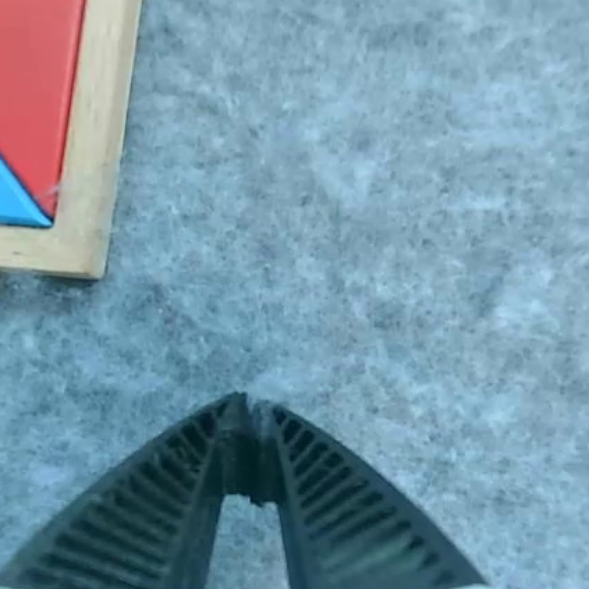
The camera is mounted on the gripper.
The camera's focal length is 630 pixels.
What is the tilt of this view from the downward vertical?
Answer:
9°
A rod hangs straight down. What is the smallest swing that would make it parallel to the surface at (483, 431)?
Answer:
90°
